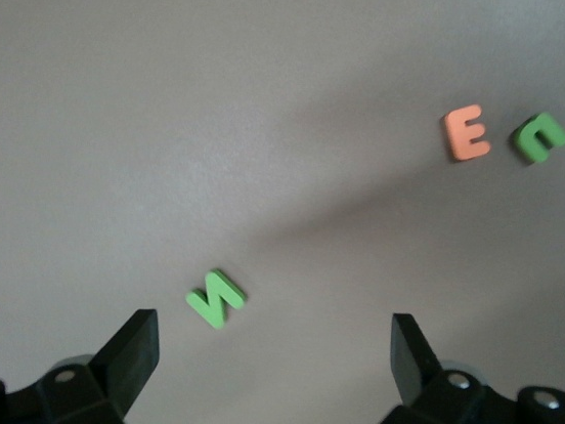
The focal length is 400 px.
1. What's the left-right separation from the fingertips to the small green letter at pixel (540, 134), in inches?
6.4 inches to the right.
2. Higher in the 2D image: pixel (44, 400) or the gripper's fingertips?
The gripper's fingertips.
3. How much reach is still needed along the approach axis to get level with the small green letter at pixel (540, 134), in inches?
3.6 inches.
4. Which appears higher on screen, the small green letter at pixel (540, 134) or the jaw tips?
The small green letter at pixel (540, 134).
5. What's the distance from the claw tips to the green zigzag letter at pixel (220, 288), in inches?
4.5 inches.
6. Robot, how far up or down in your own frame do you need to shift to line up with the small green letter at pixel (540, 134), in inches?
3.3 inches up.
